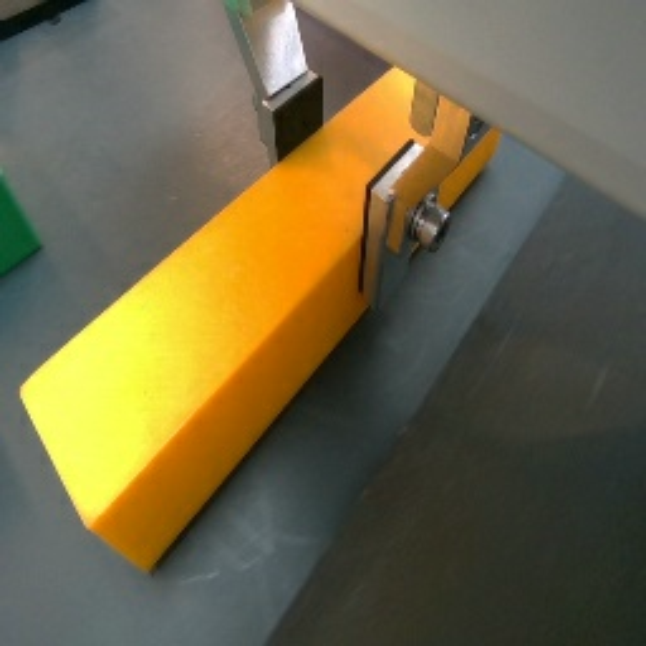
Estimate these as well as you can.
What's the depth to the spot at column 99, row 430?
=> About 0.09 m.
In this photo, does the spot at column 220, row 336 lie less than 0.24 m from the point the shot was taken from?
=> Yes.
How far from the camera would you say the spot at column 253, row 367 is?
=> About 0.10 m.
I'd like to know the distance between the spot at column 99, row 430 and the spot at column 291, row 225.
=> About 0.07 m.
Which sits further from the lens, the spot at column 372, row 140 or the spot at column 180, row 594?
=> The spot at column 372, row 140.
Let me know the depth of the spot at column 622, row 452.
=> About 0.08 m.
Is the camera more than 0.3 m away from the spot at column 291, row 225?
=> No.
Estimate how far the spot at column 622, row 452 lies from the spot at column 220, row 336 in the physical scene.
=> About 0.09 m.
